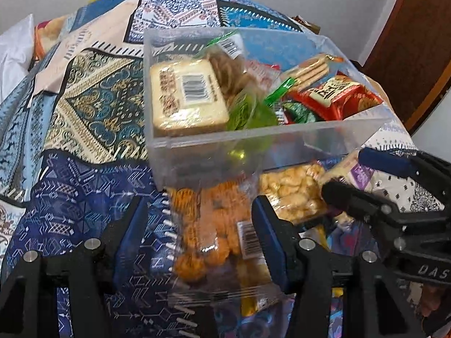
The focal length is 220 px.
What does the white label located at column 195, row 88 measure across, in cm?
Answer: 1.9 centimeters
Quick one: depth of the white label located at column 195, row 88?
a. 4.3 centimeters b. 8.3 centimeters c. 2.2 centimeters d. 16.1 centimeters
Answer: d.
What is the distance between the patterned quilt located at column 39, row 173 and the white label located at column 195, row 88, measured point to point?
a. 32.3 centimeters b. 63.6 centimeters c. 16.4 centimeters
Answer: c.
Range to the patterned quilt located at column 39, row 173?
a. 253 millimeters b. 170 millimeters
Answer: b.
